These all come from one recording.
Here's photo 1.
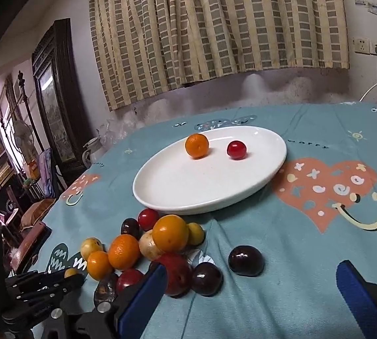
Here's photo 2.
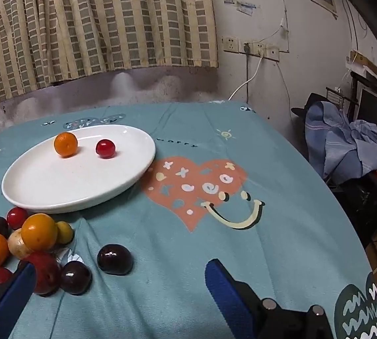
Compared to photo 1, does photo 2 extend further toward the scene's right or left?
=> Right
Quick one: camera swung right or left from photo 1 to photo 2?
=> Right
